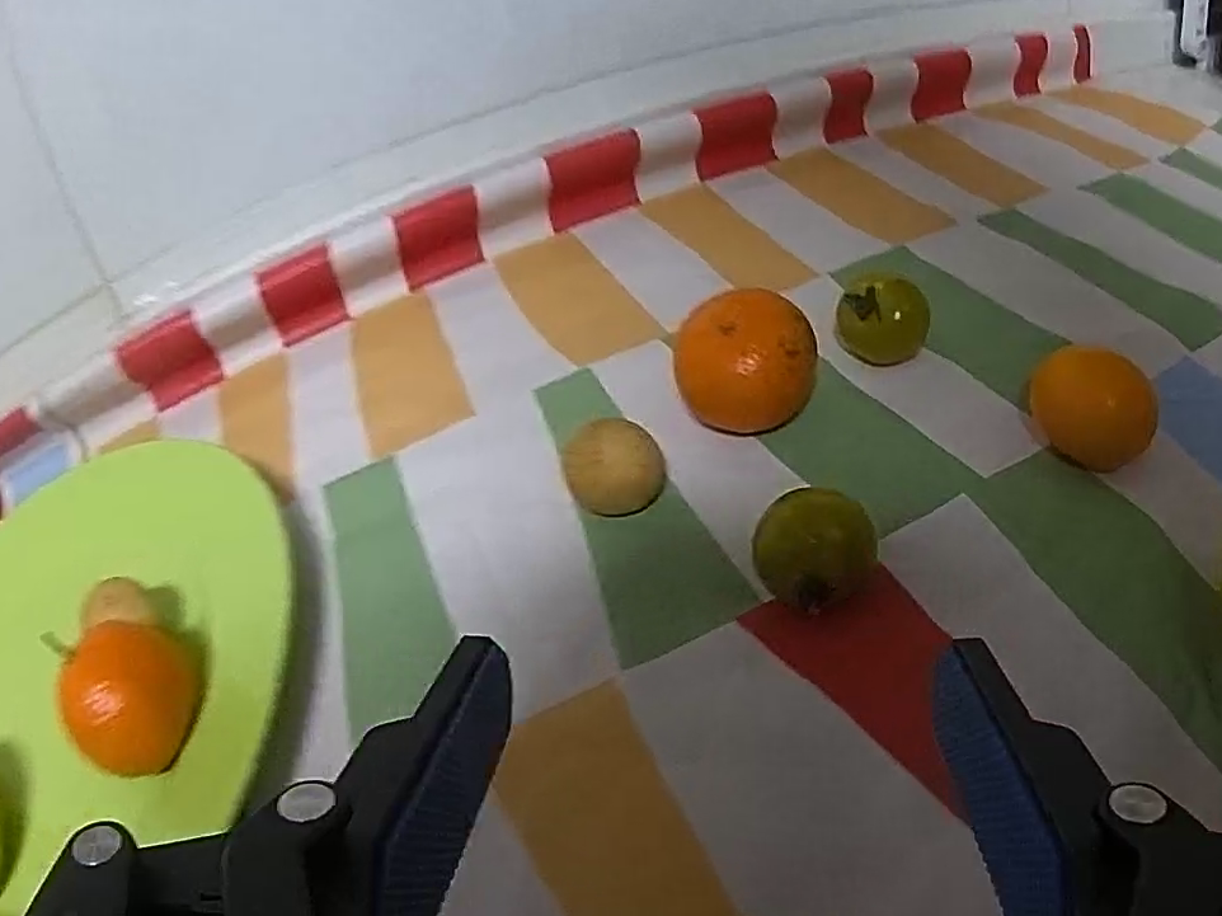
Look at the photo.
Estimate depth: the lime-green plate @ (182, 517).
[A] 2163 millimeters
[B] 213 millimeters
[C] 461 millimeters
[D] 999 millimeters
B
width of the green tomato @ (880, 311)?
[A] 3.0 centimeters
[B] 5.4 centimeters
A
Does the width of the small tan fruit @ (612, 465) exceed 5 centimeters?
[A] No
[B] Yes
A
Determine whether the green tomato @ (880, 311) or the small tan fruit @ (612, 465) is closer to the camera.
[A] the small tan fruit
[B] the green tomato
A
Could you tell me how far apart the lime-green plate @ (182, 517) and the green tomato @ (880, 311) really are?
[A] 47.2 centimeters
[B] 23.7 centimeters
B
